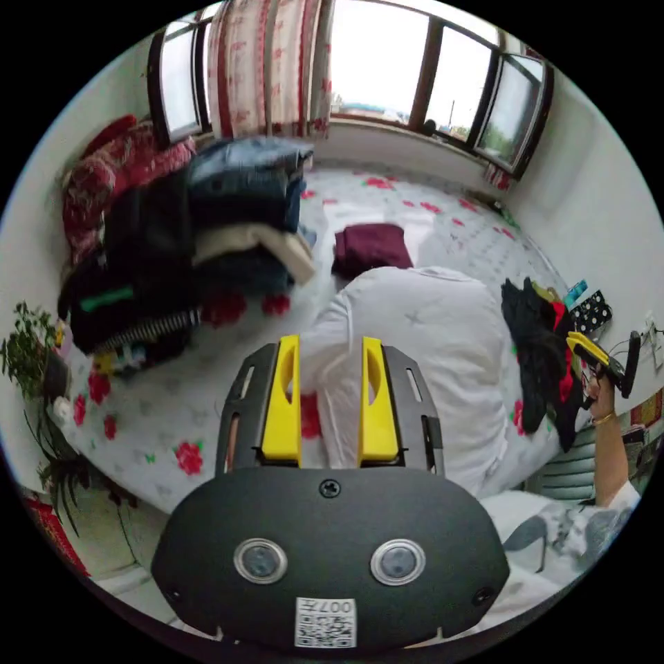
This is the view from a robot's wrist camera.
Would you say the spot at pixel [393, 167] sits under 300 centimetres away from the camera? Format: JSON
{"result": true}

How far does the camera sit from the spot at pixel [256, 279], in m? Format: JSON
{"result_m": 0.547}

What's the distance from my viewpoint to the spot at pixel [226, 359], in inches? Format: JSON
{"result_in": 21.0}

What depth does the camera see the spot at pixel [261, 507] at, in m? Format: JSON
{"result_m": 0.039}

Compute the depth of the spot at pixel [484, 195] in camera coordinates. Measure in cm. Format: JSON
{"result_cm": 144.6}

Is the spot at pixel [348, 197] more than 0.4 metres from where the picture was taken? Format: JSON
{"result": true}

